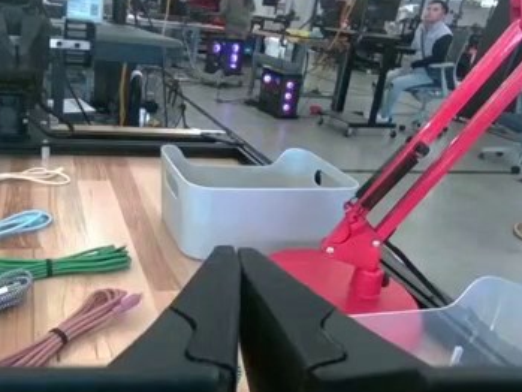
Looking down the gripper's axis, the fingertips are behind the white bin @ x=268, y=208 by 34 cm.
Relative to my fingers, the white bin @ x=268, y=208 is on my right.
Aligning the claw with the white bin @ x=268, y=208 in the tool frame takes 6 cm to the right and 13 cm down.
